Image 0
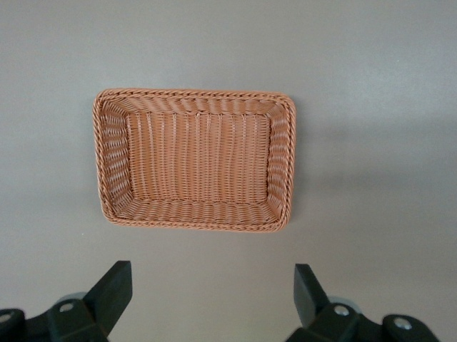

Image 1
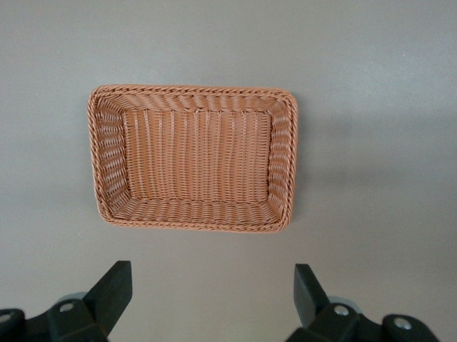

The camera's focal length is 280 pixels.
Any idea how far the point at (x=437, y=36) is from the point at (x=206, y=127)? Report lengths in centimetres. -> 42.1
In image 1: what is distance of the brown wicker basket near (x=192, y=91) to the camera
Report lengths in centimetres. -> 44.5
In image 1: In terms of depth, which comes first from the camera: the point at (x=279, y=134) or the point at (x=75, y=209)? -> point at (x=279, y=134)
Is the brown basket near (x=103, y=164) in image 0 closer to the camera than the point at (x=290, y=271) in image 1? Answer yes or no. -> yes
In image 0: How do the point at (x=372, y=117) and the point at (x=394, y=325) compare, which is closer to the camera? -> point at (x=394, y=325)
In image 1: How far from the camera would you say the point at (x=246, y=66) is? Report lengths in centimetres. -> 48.5
